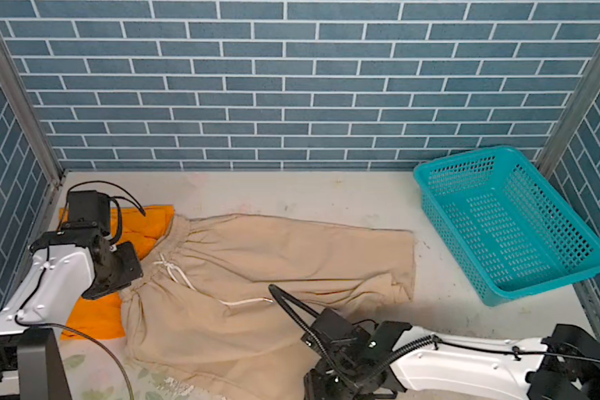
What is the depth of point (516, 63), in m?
1.057
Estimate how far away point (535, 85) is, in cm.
110.2
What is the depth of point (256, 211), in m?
1.171
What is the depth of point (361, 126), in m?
1.182
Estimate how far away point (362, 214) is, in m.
1.170
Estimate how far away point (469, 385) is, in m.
0.556
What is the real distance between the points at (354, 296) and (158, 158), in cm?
61.1
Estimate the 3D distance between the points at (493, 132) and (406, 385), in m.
0.787
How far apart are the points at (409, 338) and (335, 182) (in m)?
0.658
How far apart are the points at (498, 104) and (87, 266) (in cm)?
93.7
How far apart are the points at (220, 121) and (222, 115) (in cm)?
1.4
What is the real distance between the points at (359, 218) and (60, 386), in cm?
79.4
